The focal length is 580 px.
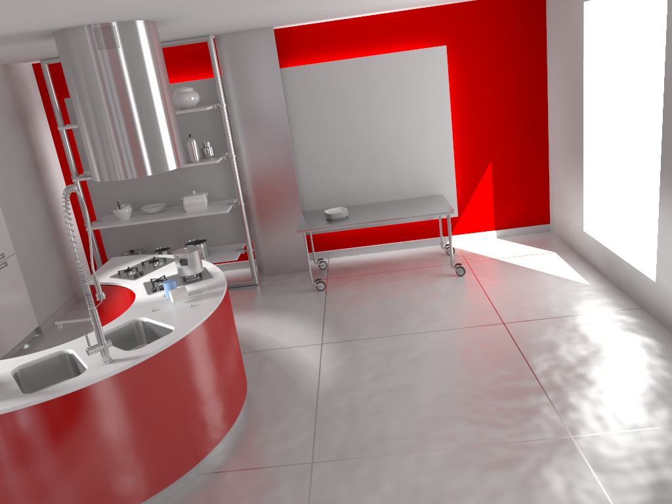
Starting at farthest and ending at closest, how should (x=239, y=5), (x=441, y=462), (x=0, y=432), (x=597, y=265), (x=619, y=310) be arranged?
(x=597, y=265), (x=619, y=310), (x=239, y=5), (x=441, y=462), (x=0, y=432)

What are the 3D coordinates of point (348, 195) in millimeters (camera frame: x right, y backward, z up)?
(133, -6378, 622)

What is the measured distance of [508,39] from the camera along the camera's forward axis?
6.13m

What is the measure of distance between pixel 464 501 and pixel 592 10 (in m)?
4.32

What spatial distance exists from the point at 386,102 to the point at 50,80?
3.36 meters

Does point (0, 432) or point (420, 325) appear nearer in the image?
point (0, 432)

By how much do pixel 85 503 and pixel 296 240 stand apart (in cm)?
388

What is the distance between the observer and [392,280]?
597 cm

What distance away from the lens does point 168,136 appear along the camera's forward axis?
3.89 metres

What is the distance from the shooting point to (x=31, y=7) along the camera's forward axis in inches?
101

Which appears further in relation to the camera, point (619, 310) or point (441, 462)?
point (619, 310)

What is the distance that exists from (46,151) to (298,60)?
2934mm

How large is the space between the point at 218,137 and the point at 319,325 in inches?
94.8

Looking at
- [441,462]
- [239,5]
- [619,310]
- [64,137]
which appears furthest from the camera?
[64,137]

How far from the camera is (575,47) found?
213 inches

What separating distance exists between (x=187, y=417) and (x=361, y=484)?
3.42ft

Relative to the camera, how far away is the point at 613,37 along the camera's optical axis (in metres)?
5.18

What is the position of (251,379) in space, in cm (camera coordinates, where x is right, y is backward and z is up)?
(-64, -443, -97)

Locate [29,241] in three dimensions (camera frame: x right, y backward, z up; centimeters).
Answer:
(-308, -585, 11)

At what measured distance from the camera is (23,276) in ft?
18.6

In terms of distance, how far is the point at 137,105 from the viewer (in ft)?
12.1

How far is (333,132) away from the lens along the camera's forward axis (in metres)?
6.17

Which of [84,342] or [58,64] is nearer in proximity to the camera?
[84,342]
